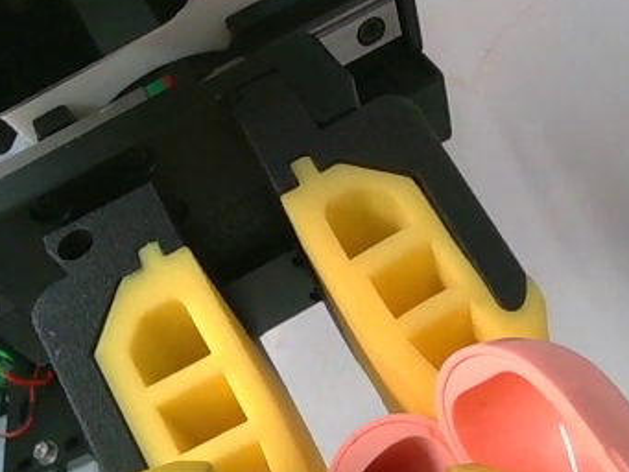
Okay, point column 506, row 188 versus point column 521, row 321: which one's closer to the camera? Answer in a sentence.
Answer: Looking at point column 506, row 188 and point column 521, row 321, the camera sits closer to point column 521, row 321.
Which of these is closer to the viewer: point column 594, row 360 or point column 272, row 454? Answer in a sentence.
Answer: Comparing how far point column 594, row 360 and point column 272, row 454 are from the camera, the nearer is point column 272, row 454.
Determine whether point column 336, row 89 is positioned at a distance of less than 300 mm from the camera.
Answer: Yes.
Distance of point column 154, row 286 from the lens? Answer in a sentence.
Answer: The depth of point column 154, row 286 is 108 mm.
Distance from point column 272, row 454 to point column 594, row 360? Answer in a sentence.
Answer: Going straight from point column 594, row 360 to point column 272, row 454 covers 246 mm.
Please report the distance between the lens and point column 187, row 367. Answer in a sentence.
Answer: In camera coordinates, point column 187, row 367 has a depth of 104 mm.
